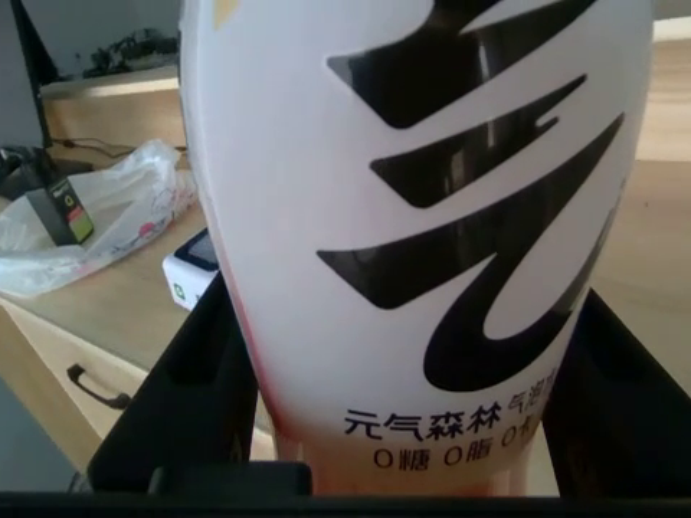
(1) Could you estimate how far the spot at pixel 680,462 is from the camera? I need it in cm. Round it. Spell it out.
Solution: Six centimetres.
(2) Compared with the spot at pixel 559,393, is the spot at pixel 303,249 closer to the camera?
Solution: Yes.
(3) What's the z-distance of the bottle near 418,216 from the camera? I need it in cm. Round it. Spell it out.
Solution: Six centimetres.
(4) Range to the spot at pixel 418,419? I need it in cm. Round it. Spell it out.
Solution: Seven centimetres.
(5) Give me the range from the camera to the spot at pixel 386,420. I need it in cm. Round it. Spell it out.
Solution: Seven centimetres.
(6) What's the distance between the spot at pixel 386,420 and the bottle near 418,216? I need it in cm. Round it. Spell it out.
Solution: Four centimetres.
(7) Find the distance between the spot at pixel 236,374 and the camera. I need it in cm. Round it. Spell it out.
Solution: Eight centimetres.
